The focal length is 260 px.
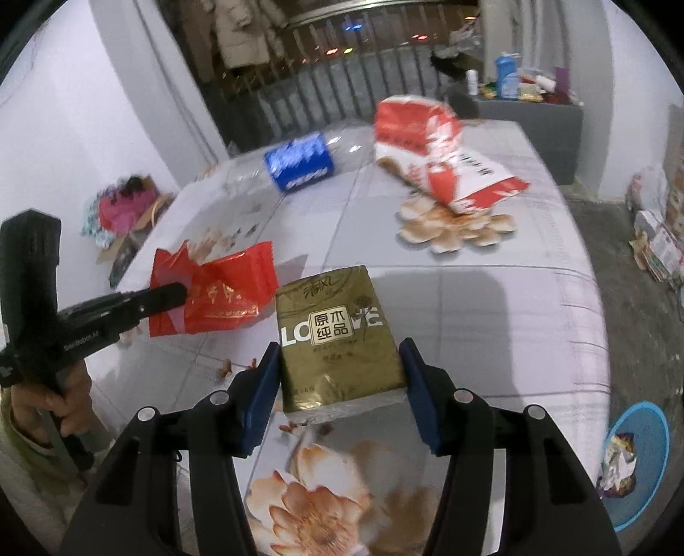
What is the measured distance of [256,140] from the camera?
2.257 metres

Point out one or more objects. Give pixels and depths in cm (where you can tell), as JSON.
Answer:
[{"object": "blue bin", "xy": [641, 466]}, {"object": "gold tissue pack", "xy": [336, 337], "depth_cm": 11.4}, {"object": "blue label", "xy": [299, 164], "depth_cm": 29.2}, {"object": "grey cabinet", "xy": [551, 115]}]

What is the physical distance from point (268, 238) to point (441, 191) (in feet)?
0.618

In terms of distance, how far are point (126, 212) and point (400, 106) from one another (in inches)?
54.60

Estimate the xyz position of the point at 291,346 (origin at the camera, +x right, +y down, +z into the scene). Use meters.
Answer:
(-0.021, 0.028, 0.115)

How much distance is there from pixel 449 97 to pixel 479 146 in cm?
93.0

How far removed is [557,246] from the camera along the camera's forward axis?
0.554 feet

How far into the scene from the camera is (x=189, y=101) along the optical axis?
38.58 inches

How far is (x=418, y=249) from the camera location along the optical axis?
0.212m

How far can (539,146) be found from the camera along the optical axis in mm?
715

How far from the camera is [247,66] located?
5.022 ft

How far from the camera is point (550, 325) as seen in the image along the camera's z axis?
0.135 metres

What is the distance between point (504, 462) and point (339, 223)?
9.71 inches

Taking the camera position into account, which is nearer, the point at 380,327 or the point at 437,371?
the point at 437,371

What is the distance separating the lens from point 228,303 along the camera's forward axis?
20.1 centimetres

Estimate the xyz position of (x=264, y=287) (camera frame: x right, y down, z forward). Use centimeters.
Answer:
(-5.9, 0.4, 20.2)

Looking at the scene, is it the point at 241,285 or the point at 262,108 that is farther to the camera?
the point at 262,108

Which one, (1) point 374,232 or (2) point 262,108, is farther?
(2) point 262,108
